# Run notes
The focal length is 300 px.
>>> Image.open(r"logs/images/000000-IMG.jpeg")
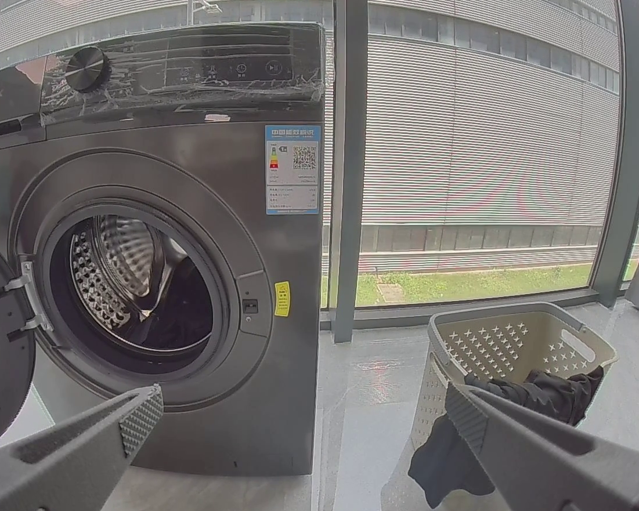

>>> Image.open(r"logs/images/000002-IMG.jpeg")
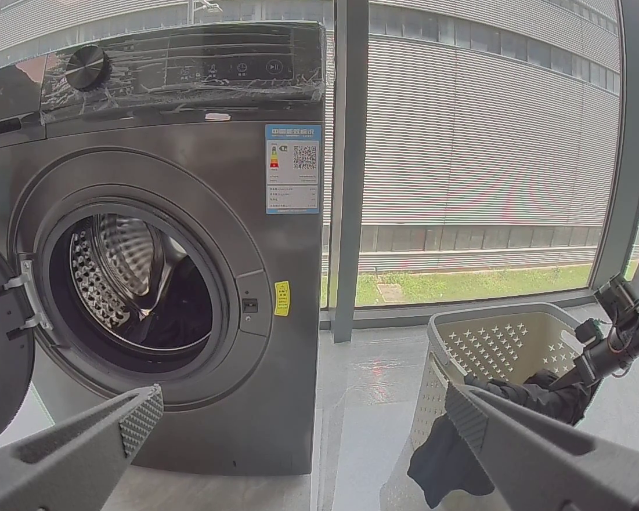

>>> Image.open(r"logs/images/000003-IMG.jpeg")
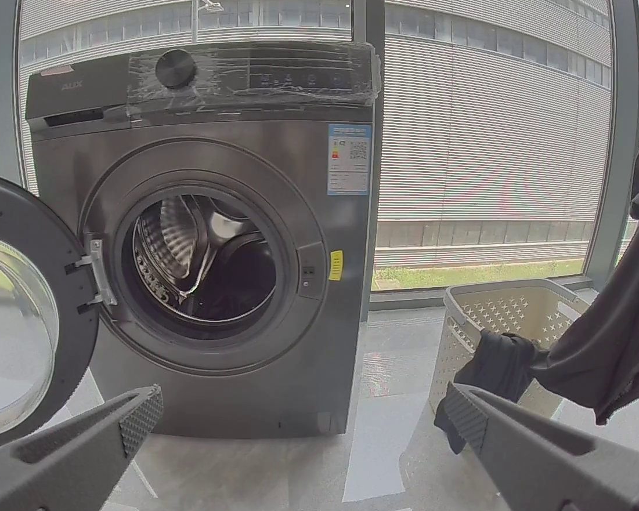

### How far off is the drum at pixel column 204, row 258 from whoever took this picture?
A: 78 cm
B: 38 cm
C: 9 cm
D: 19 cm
A

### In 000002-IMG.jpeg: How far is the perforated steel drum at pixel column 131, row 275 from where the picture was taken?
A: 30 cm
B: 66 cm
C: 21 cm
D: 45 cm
B

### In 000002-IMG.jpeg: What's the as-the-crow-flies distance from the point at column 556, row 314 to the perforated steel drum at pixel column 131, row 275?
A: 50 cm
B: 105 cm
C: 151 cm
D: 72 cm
B

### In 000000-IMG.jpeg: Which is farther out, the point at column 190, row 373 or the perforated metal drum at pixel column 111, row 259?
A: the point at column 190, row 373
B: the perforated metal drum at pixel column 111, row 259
B

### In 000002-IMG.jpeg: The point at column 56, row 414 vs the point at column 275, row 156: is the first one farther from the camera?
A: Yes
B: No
A

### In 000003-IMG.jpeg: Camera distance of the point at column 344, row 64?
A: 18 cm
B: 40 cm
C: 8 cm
B

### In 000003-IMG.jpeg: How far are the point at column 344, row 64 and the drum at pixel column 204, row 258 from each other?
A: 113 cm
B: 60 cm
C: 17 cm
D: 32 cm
B

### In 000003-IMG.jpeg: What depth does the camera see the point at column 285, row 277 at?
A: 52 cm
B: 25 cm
A

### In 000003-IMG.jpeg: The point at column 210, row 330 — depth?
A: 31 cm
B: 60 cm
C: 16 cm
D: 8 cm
B

